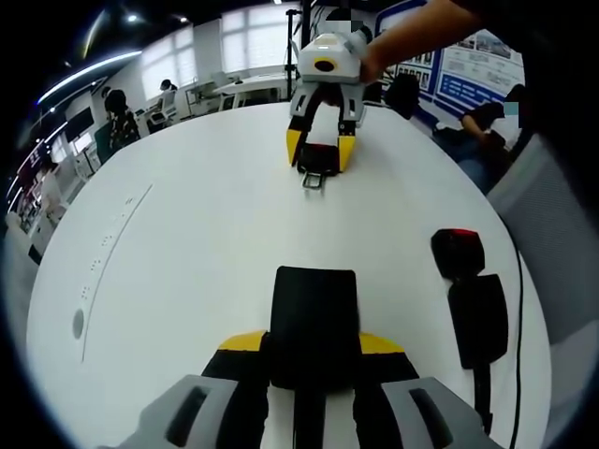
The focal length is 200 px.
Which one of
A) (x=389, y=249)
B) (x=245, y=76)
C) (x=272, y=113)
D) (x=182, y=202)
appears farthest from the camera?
(x=245, y=76)

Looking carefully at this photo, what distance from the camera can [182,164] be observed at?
0.29m

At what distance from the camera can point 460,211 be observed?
20.7 cm

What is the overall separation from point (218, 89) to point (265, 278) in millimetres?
2041

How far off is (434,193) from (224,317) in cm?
28.4

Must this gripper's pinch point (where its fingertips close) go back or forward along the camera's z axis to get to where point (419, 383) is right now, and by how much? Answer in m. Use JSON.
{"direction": "back", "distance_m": 0.062}

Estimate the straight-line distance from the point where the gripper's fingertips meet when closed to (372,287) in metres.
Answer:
0.06

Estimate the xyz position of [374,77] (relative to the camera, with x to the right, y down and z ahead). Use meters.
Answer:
(0.095, -0.238, 0.202)

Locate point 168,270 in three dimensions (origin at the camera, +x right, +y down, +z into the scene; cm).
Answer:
(-13.7, 2.9, 15.5)

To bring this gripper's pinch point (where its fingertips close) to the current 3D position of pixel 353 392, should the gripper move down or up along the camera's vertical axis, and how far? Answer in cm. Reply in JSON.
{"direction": "down", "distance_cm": 4.0}

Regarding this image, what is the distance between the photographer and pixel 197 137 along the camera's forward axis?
0.37 m

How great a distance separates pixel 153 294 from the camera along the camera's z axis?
139 millimetres

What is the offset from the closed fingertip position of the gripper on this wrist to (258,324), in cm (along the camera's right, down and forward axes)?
(-4.0, 0.1, 1.5)

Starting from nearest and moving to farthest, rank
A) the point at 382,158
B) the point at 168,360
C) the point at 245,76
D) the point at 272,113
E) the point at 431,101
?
the point at 168,360
the point at 382,158
the point at 272,113
the point at 431,101
the point at 245,76

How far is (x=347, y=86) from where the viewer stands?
0.20 m

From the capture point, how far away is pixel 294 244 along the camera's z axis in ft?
0.57

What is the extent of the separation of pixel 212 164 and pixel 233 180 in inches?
3.05

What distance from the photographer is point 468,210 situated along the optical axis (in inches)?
8.30

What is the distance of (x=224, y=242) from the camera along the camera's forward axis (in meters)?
0.18

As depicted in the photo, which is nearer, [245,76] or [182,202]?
[182,202]

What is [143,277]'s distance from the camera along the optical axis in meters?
0.15

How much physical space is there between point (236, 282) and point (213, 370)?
92 millimetres

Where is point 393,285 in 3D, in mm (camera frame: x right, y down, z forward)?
(68, 36, 148)

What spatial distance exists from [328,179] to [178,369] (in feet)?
0.83

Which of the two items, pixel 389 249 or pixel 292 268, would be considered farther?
pixel 389 249

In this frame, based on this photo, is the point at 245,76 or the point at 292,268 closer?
the point at 292,268

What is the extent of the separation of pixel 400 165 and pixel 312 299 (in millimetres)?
262
